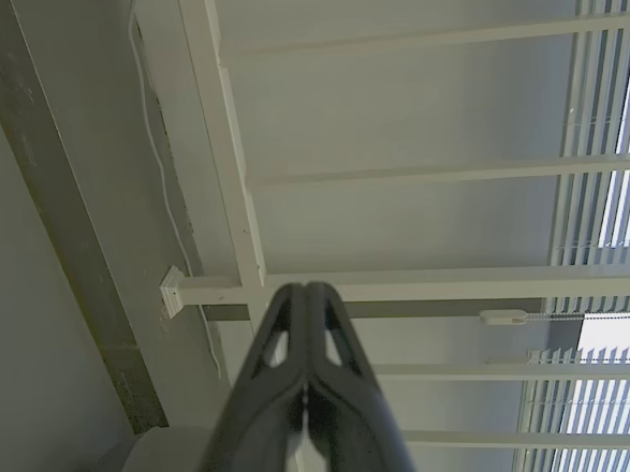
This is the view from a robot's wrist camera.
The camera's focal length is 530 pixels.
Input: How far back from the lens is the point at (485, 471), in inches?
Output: Close to 46.0 in.
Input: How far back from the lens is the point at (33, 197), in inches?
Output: Close to 27.4 in.
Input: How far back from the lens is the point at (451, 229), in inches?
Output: Close to 42.9 in.
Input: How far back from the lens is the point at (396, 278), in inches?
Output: Close to 35.6 in.
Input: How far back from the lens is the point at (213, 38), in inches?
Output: Close to 28.2 in.
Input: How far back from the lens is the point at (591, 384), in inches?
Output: Close to 39.5 in.
